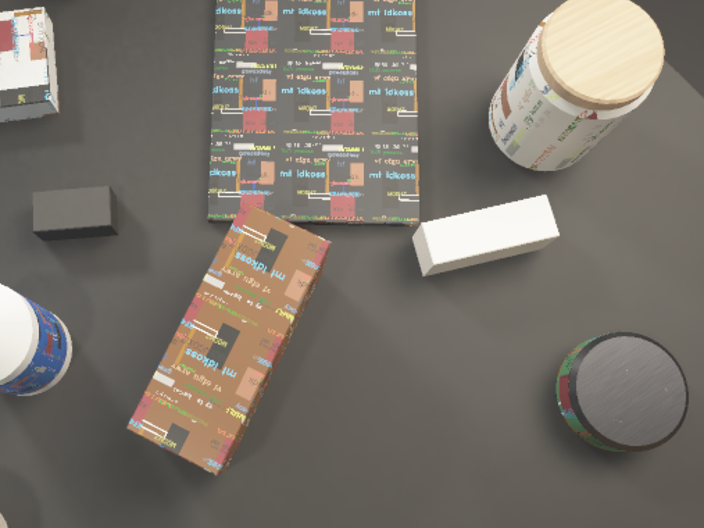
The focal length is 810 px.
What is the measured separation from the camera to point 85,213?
1.957ft

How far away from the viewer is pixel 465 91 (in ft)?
2.23

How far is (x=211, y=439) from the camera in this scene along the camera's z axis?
1.642 feet

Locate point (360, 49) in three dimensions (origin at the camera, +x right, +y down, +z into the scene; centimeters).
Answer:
(0.6, -17.6, 66.7)

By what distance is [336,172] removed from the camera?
0.64 m

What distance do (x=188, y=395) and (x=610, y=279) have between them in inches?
13.59

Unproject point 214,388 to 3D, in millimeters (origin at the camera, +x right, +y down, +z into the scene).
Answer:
(-87, 79, 508)

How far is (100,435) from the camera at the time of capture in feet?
1.94

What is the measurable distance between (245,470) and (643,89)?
38.0 centimetres

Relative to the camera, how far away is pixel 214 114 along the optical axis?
0.64 metres

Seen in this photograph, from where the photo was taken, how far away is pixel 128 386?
60.1 cm

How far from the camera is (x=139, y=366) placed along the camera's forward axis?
60.5cm

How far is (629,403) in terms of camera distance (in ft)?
1.97

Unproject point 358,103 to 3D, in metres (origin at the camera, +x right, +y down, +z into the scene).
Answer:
(0.005, -0.130, 0.656)

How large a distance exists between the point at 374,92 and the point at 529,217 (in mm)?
160
